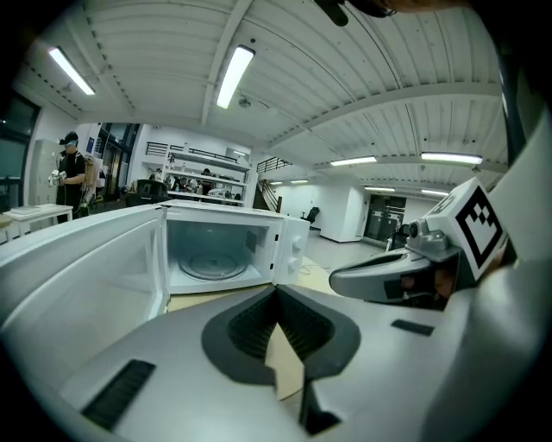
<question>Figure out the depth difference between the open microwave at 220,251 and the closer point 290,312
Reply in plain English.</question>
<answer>Subtracting the depth of point 290,312 from that of the open microwave at 220,251 gives 0.5m.</answer>
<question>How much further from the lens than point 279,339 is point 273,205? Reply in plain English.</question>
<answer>The camera's distance to point 273,205 is greater than its distance to point 279,339 by 5.9m.</answer>
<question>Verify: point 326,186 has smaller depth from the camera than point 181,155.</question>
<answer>no</answer>
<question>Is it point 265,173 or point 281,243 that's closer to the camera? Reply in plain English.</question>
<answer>Of point 265,173 and point 281,243, the lower depth value goes to point 281,243.</answer>
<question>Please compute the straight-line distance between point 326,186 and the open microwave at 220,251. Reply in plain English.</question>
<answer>The actual distance between point 326,186 and the open microwave at 220,251 is close to 5.5m.</answer>
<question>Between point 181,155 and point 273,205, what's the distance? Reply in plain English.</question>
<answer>Point 273,205 lies at a distance from point 181,155 of about 4.4m.</answer>
